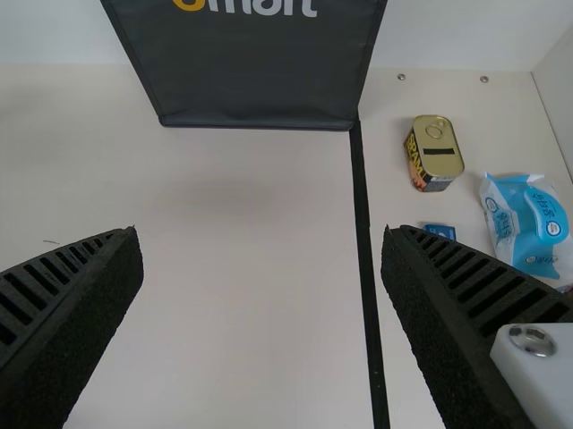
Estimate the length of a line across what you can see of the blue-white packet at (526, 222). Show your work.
Real size ≈ 13.5 cm
Edges: (516, 175), (539, 276)
Size in pixels = √((539 - 516)² + (276 - 175)²) = 104 px
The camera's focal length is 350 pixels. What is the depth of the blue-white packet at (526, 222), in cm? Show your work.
Depth = focal length × real size / size in pixels = 350 × 13.5 / 104 = 45.4 cm
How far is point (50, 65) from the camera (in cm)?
58.0
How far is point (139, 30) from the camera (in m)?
0.39
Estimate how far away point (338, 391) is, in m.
0.39
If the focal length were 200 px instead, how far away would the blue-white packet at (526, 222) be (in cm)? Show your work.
Depth = focal length × real size / size in pixels = 200 × 13.5 / 104 = 26.0 cm
